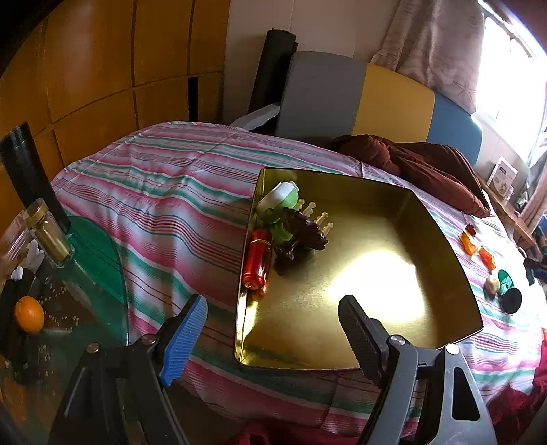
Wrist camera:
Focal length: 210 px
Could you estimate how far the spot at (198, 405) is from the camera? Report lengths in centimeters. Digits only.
14.9
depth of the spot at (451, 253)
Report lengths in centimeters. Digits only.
21.4
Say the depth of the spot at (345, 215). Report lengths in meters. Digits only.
0.324
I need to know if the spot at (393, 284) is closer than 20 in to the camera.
yes
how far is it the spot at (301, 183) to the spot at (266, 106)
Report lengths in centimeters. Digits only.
77.9
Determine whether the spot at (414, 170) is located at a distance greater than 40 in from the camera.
no
